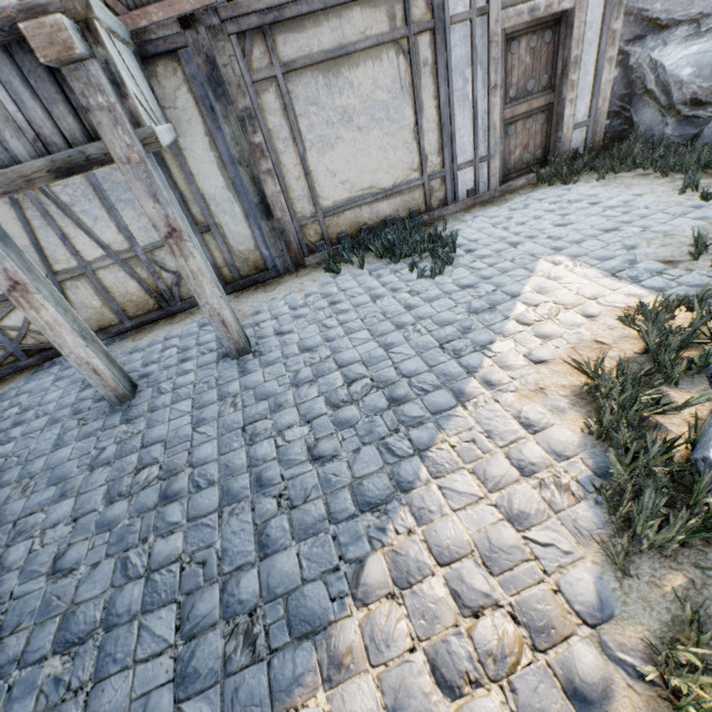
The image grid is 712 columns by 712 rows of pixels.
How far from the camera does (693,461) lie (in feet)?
6.90

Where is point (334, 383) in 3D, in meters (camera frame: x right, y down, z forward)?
(-0.21, 0.26, 3.41)

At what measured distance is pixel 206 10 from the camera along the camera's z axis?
387cm

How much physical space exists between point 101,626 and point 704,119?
29.8ft

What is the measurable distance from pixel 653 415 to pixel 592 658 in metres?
1.57

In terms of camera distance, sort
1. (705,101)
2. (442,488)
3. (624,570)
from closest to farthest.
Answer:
(624,570)
(442,488)
(705,101)

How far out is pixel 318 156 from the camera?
4992 millimetres

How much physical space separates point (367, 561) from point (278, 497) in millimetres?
811

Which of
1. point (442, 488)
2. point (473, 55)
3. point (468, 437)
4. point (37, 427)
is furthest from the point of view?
point (473, 55)

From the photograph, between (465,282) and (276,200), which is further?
(276,200)

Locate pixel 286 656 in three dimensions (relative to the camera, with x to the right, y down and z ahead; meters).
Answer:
(-0.36, 1.56, 1.85)

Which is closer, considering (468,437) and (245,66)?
(468,437)

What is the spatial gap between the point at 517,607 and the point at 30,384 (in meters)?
6.13

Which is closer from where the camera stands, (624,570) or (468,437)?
(624,570)

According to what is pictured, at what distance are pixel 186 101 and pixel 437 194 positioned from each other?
3.74 meters

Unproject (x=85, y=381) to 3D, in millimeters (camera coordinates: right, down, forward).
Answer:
(-3475, 321, 4566)

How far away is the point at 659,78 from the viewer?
5.72m

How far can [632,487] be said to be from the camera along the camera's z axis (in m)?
2.01

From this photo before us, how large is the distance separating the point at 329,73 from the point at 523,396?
4.59 meters

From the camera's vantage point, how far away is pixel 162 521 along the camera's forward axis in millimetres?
2664

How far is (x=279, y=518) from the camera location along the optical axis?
246 centimetres

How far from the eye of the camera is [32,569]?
103 inches

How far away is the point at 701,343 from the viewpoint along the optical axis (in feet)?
8.74
